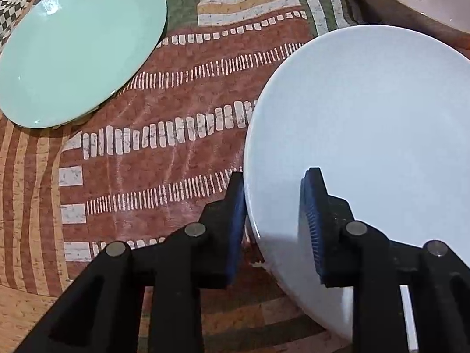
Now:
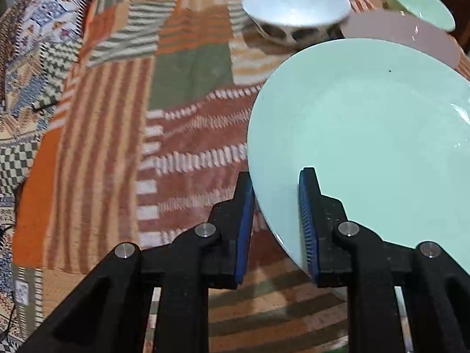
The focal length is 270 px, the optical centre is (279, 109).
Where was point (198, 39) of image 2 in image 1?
out of view
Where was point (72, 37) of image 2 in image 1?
out of view
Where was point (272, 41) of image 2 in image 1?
out of view
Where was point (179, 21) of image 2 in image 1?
out of view
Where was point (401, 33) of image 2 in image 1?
out of view
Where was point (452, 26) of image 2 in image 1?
out of view
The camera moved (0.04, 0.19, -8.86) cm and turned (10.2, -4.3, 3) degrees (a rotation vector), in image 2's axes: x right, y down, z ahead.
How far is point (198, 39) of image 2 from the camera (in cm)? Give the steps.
Same point in image 1: out of view, so can't triangulate
Estimated depth: about 36.7 cm
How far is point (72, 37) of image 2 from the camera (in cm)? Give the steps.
Same point in image 1: out of view, so can't triangulate
Estimated depth: about 47.2 cm
